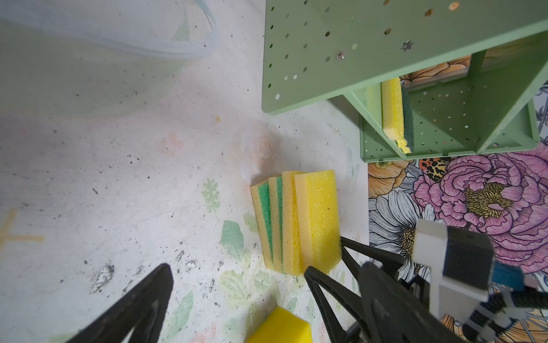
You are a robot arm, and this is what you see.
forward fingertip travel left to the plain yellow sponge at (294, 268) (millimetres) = 91
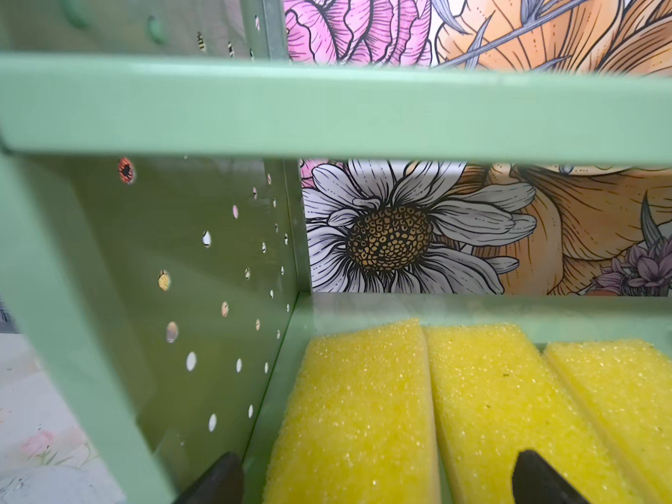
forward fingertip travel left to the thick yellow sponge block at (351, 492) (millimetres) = 11
